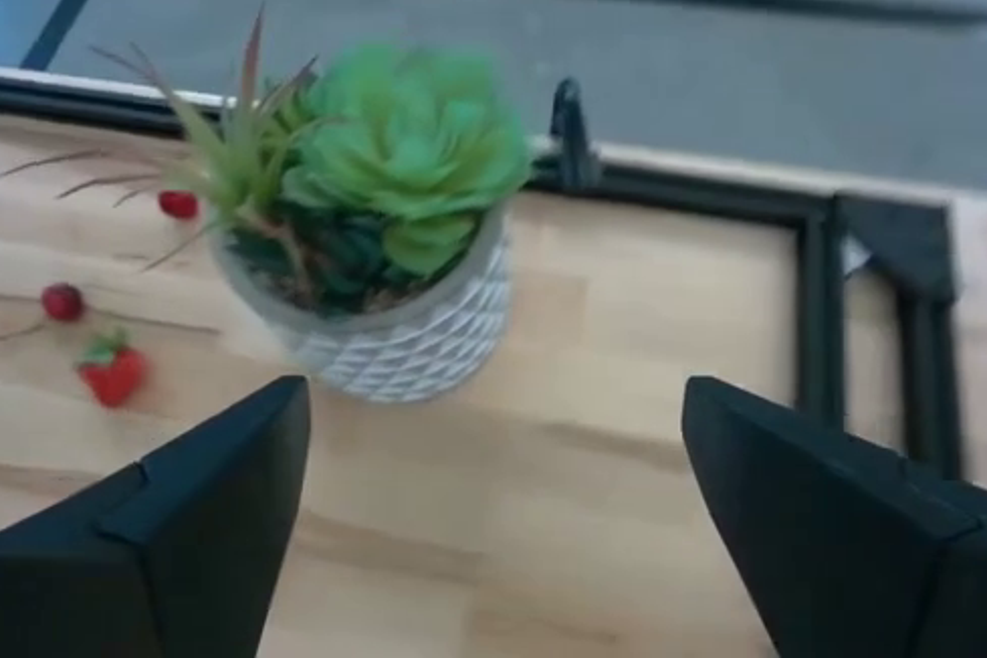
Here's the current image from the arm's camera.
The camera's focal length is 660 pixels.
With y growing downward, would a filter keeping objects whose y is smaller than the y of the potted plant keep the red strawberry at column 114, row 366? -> No.
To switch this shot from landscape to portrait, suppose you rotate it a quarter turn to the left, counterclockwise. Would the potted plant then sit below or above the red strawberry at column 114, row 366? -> Above.
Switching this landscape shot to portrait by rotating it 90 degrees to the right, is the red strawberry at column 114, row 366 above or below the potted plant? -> Above.
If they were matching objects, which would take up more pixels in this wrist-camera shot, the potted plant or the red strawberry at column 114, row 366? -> The potted plant.
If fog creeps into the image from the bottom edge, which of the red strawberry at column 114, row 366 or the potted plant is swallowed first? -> The red strawberry.
